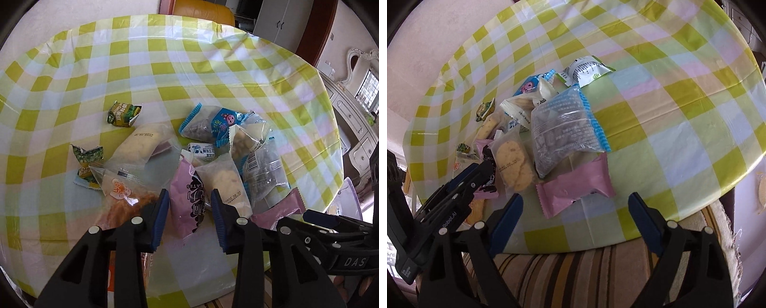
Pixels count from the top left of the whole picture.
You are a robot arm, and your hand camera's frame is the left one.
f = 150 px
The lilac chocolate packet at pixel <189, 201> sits 0.119 m from the camera.
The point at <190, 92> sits 0.288 m from the camera.
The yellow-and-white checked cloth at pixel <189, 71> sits 0.337 m from the camera.
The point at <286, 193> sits 0.184 m from the camera.
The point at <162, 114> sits 0.234 m from the camera.
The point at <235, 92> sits 0.320 m from the camera.
